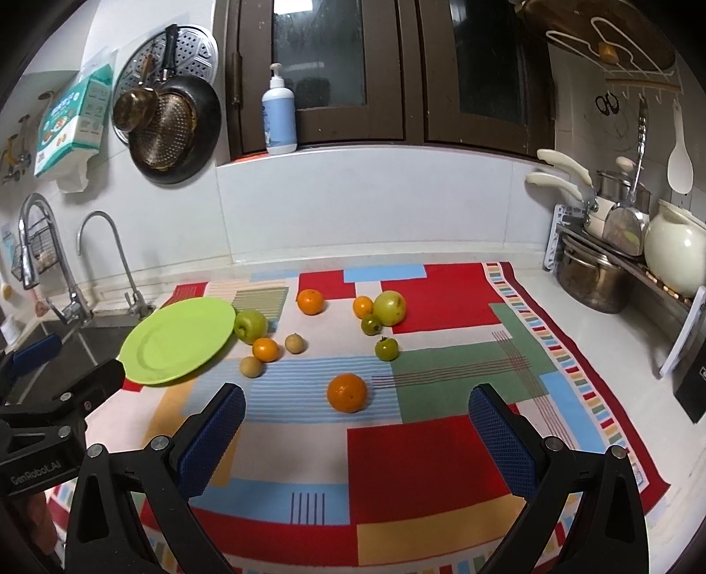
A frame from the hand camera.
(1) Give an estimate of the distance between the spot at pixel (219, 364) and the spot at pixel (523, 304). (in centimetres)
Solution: 50.3 cm.
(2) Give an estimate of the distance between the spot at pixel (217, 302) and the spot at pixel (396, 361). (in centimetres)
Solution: 32.2 cm.
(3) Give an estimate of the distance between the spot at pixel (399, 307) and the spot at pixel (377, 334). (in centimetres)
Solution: 4.8 cm.
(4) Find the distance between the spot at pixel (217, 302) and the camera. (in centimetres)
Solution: 43.6 cm.
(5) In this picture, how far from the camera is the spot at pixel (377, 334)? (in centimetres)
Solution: 37.8 cm.
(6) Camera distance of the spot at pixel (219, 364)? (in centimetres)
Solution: 32.8 cm.
